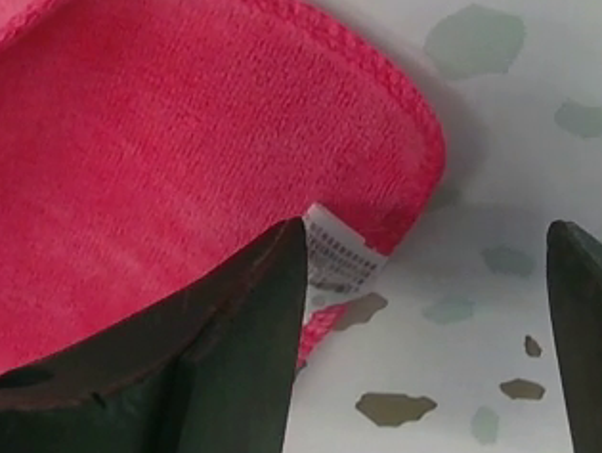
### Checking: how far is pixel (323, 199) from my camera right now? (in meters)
0.157

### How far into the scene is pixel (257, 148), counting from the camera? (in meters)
0.157

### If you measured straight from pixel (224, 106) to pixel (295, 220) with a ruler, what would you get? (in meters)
0.028

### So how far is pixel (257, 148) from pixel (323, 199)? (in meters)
0.017

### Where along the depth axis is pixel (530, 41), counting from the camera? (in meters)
0.138

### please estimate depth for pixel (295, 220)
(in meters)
0.149

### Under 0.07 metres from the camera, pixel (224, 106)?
no

